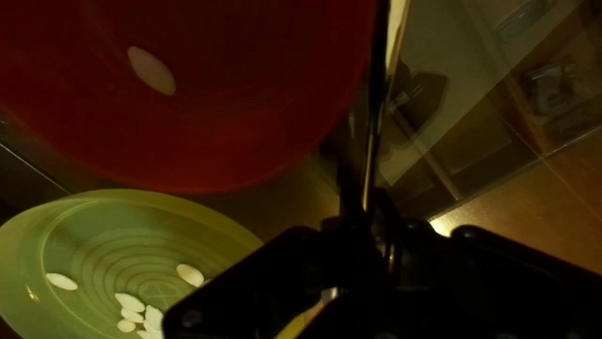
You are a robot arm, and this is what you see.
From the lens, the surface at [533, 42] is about 212 millimetres away.
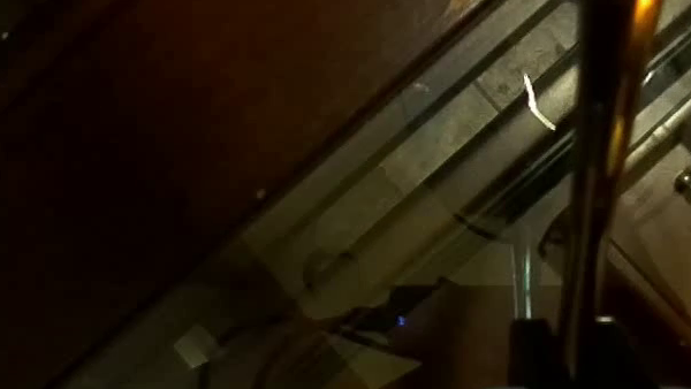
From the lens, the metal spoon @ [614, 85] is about 121 millimetres away.
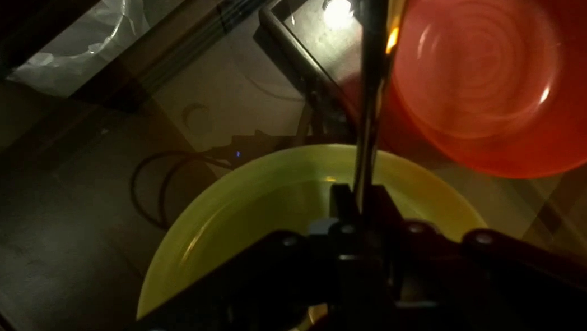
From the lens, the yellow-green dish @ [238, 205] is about 219 millimetres away.
